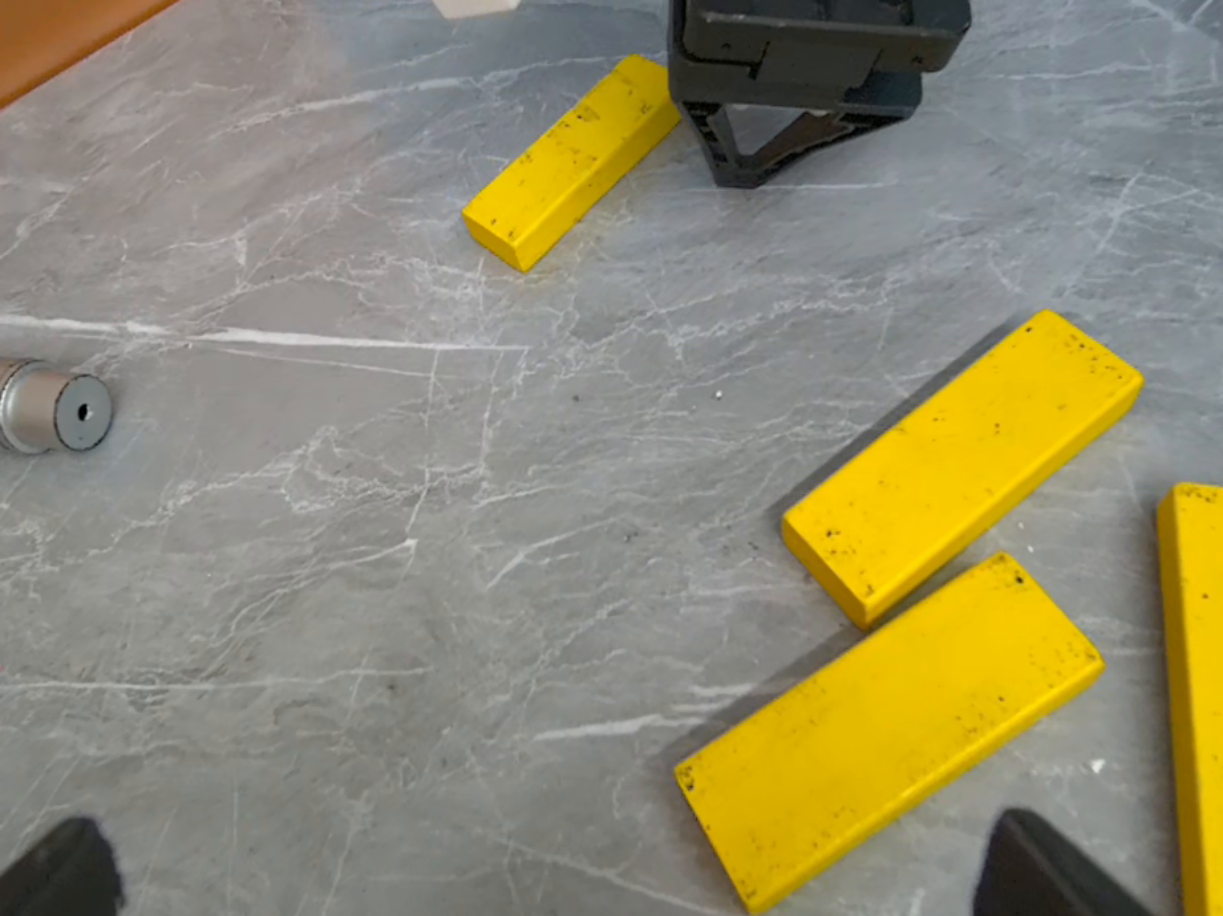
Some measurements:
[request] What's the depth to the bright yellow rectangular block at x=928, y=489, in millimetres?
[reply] 220 millimetres.
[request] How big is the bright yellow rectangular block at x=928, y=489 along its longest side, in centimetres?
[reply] 9.3 centimetres.
